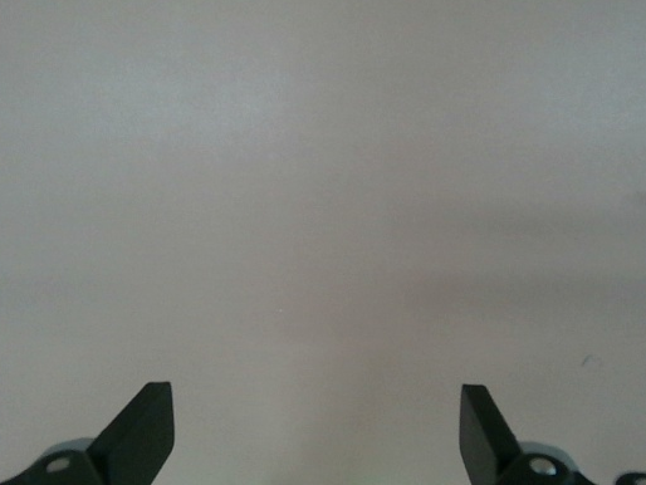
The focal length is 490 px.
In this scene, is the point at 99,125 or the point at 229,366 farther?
the point at 229,366

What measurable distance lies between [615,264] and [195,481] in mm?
652

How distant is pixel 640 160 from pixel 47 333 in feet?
2.672

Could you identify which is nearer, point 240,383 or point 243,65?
point 243,65

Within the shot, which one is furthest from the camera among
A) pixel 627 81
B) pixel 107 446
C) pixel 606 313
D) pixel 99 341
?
pixel 99 341

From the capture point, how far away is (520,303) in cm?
62.9

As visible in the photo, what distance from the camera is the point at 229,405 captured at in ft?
2.257

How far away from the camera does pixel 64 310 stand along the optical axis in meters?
0.679

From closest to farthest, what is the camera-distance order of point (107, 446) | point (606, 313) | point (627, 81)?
point (107, 446) < point (627, 81) < point (606, 313)

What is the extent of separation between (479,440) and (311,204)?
51.4 centimetres

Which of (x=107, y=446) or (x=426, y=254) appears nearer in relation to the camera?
(x=107, y=446)

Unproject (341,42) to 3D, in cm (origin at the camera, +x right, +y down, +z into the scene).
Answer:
(2.2, -24.4, 58.5)

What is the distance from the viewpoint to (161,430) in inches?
5.85

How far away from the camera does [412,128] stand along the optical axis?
23.56 inches

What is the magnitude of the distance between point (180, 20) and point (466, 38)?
0.350 m

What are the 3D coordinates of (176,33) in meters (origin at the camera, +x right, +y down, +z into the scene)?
(-0.180, -0.258, 0.598)

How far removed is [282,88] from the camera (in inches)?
23.67

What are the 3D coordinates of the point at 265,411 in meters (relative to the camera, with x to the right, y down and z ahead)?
(-0.079, 0.234, 0.686)

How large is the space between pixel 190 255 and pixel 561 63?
1.726ft

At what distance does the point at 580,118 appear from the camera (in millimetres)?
580

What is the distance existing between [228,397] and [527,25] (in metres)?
0.619

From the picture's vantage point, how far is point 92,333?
68.3 cm

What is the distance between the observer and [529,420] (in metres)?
0.658
